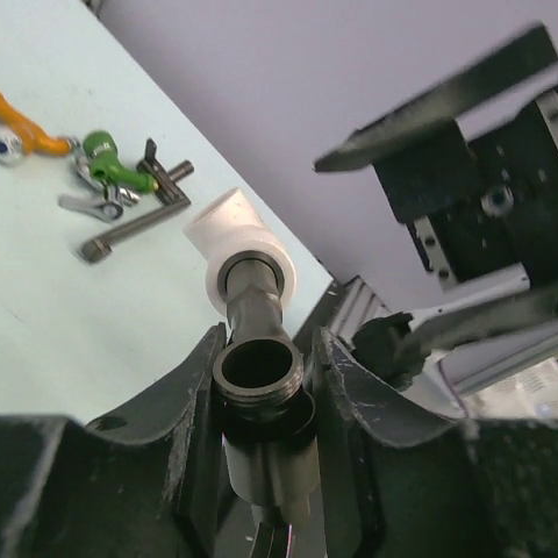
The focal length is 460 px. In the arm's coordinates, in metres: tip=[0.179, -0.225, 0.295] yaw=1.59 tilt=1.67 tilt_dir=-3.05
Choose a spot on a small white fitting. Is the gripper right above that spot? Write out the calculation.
Small white fitting: pixel (228, 229)
Going straight down, the gripper lands at: (3, 549)
Gap right in the picture ≈ -0.010 m, after correcting for the viewing angle (in raw pixels, the point is right of the landing spot)
Gap up in the picture ≈ 0.068 m
Picture right, in the arm's axes = (cos(yaw), sin(yaw)) = (cos(1.59), sin(1.59)) = (-0.019, 1.000)
Picture up, in the arm's axes = (-sin(yaw), cos(yaw)) = (-1.000, -0.019)
Move = gap right × picture right + gap up × picture up = -0.010 × (-0.019, 1.000) + 0.068 × (-1.000, -0.019) = (-0.068, -0.011) m
New position = tip + move = (0.179, -0.225) + (-0.068, -0.011) = (0.111, -0.236) m
Distance to move = √((-0.068)² + (-0.011)²) = 0.069 m
Lined up (within 0.02 m)? 0.069 ≥ 0.02, so no
